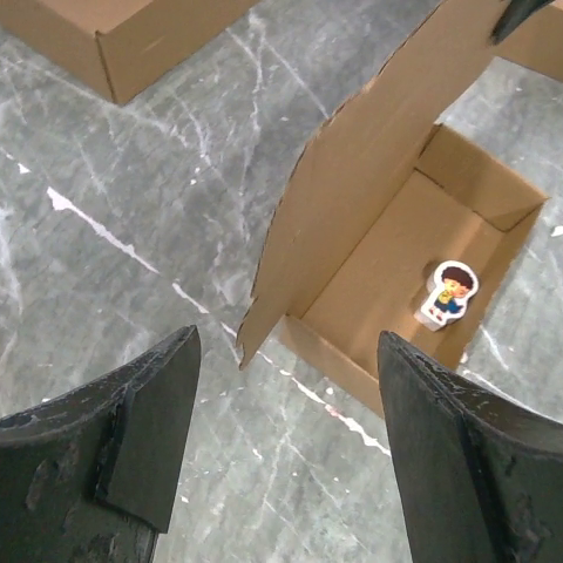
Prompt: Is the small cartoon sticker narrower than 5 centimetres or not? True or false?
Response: true

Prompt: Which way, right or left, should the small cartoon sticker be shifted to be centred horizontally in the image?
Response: left

